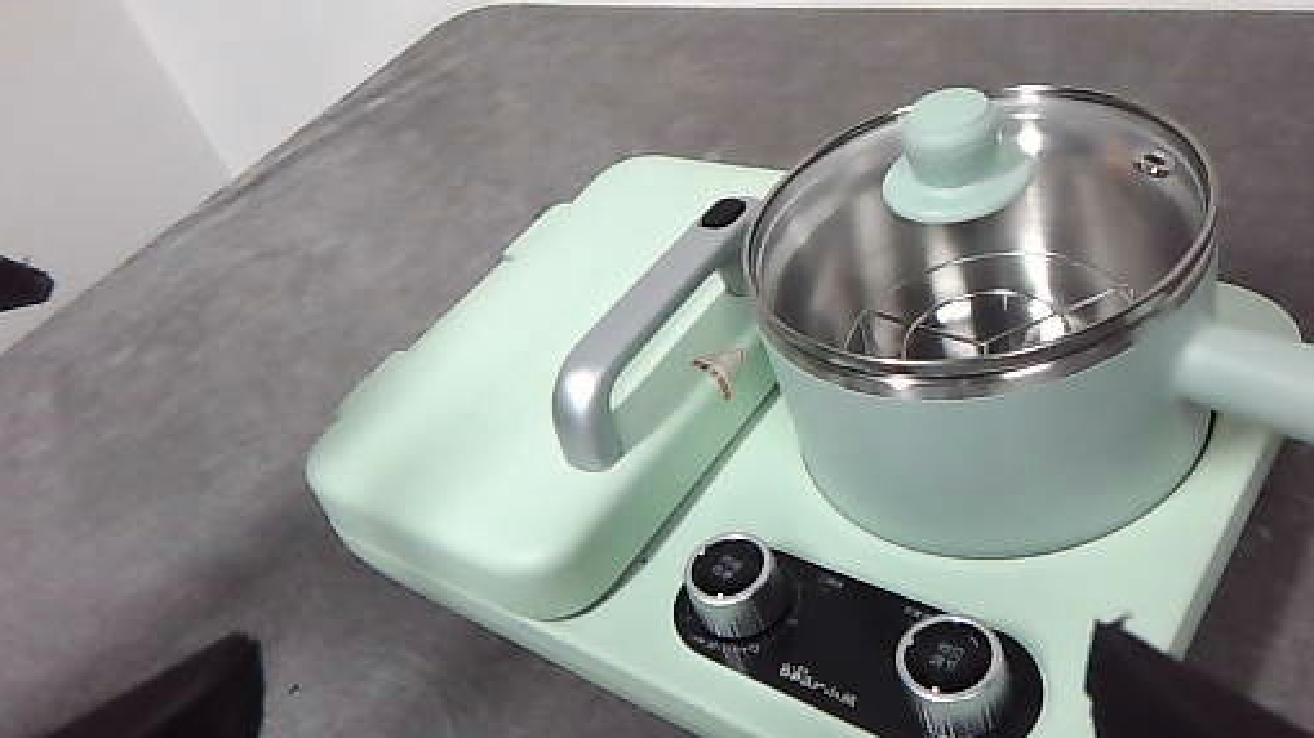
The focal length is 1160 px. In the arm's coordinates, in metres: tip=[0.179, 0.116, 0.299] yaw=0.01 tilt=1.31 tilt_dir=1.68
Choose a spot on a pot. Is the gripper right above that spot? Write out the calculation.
Pot: at (987, 432)
Where the gripper would land: below the image
Error right in the image ≈ 0.050 m
Error up in the image ≈ 0.204 m
Image right, in the arm's axes = (cos(yaw), sin(yaw)) = (cos(0.01), sin(0.01)) = (1.000, 0.010)
Image up, in the arm's axes = (-sin(yaw), cos(yaw)) = (-0.010, 1.000)
Move = error right × image right + error up × image up = 0.050 × (1.000, 0.010) + 0.204 × (-0.010, 1.000) = (0.048, 0.204) m
New position = tip + move = (0.179, 0.116) + (0.048, 0.204) = (0.227, 0.320) m
Length of the move = √(0.048² + 0.204²) = 0.210 m
Lined up (within 0.02 m)? 0.210 ≥ 0.02, so no
